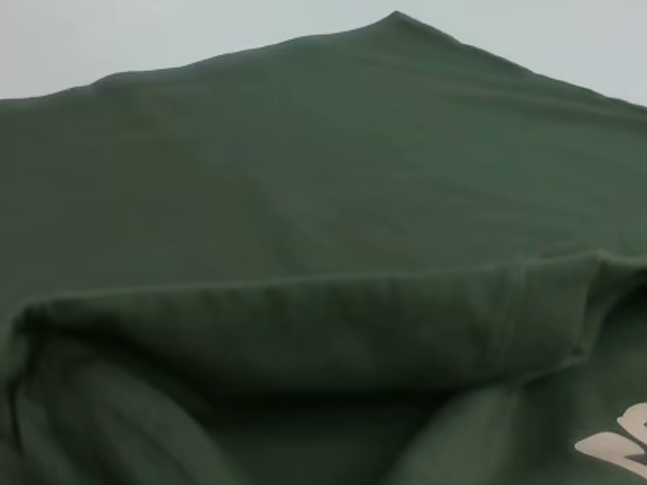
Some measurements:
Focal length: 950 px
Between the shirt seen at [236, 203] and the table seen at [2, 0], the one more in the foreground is the shirt.
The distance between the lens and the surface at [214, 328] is 30 cm.
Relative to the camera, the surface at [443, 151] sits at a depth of 52 cm.
